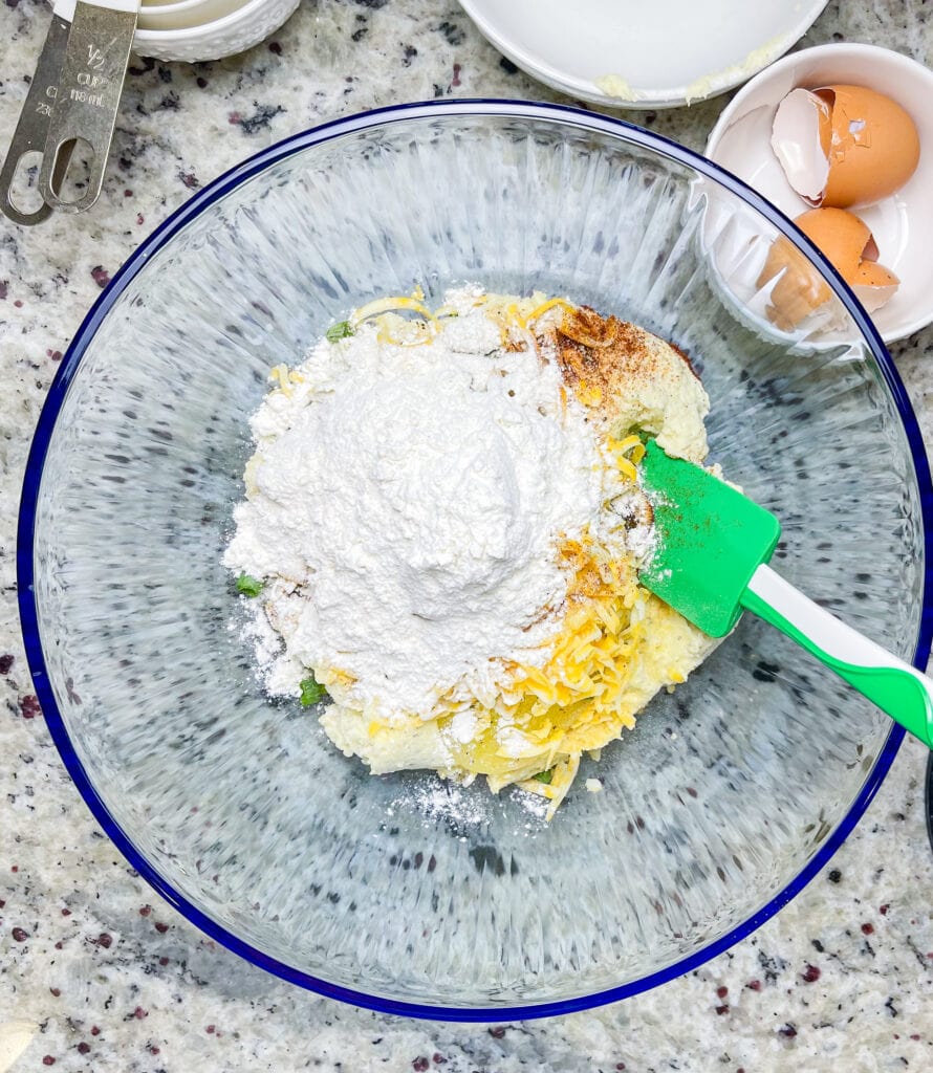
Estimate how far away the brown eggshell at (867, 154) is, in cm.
52.1
